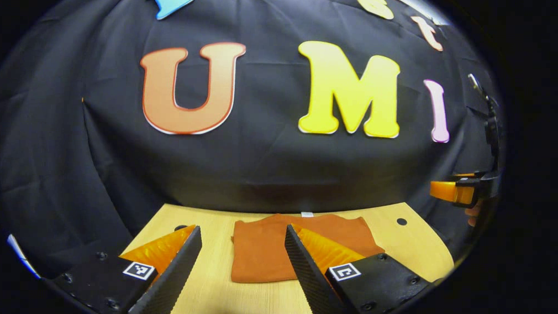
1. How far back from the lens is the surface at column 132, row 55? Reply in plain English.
The depth is 213 millimetres.
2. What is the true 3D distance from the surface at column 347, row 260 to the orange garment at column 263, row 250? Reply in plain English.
They're about 289 millimetres apart.
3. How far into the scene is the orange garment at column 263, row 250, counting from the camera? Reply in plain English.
324 millimetres.
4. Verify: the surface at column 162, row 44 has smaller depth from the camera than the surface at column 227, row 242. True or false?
true
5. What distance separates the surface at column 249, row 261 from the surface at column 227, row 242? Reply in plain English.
The distance is about 78 millimetres.
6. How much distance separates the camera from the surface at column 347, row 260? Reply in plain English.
About 87 millimetres.
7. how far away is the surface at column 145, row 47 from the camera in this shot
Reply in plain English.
Around 214 millimetres.
